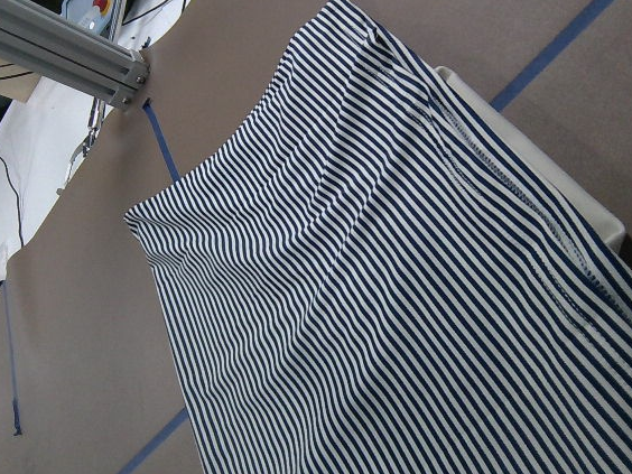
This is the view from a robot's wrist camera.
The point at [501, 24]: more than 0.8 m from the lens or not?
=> No
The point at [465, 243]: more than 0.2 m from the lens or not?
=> Yes
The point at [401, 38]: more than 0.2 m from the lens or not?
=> Yes
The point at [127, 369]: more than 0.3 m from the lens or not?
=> Yes
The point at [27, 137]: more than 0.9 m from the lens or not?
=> Yes
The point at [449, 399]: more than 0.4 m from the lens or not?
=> No
